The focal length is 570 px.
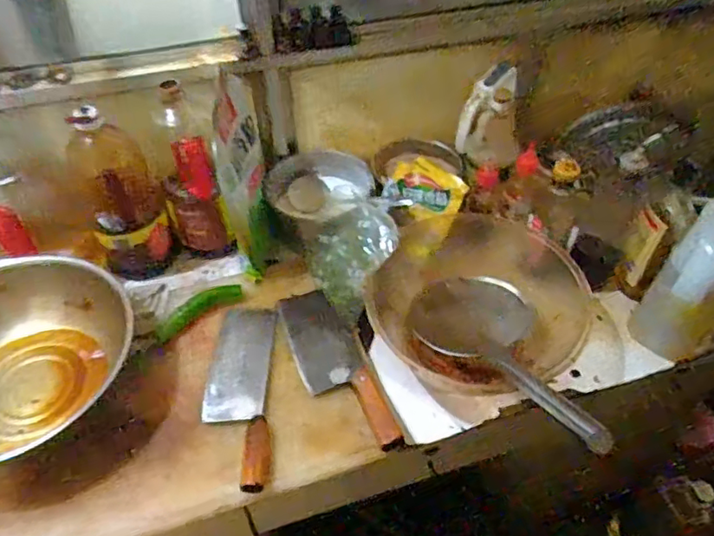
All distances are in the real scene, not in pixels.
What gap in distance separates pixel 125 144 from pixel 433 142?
0.500 m

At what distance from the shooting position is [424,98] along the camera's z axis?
97.1 centimetres

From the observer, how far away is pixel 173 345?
813 mm

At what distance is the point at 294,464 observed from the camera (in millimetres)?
703

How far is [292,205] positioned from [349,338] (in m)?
0.309

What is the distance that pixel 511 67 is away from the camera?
34.63 inches

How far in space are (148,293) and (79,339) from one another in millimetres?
116

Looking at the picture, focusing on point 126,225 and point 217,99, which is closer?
point 217,99

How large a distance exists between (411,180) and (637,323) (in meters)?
0.409

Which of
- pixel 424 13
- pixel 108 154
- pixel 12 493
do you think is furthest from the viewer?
pixel 424 13

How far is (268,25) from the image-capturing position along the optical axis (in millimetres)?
810

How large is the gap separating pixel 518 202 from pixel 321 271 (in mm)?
342

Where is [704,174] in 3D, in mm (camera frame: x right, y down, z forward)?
(439, -118, 722)

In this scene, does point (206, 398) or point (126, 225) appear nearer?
point (206, 398)

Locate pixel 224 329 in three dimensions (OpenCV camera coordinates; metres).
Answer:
(-0.191, 0.088, 0.825)

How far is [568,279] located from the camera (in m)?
0.805

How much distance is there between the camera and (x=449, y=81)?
942 millimetres

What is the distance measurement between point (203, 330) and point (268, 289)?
0.369ft

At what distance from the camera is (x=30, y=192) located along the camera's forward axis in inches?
33.42

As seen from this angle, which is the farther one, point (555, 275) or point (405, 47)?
point (405, 47)

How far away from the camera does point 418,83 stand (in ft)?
3.151

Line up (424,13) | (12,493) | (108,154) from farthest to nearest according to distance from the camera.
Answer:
1. (424,13)
2. (108,154)
3. (12,493)

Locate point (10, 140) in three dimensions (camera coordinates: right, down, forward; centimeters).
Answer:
(-49.1, -18.0, 80.9)
